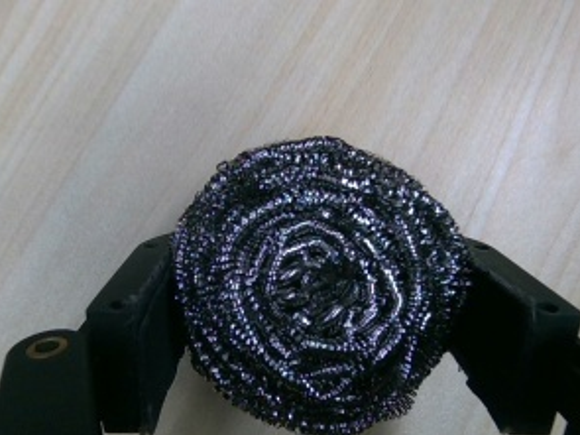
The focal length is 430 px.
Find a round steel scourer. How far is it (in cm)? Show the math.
Position in the image: (321, 250)
Opposite edges: (190, 208), (437, 361)
Span in pixels = √((437 − 190)² + (361 − 208)²) = 291 px
Physical span ≈ 5.4 cm
Distance = focal length × physical span ÷ span in pixels = 430 × 5.4 ÷ 291 = 8.0 cm
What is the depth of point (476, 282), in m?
0.083
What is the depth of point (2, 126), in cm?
11.8
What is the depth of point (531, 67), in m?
0.125
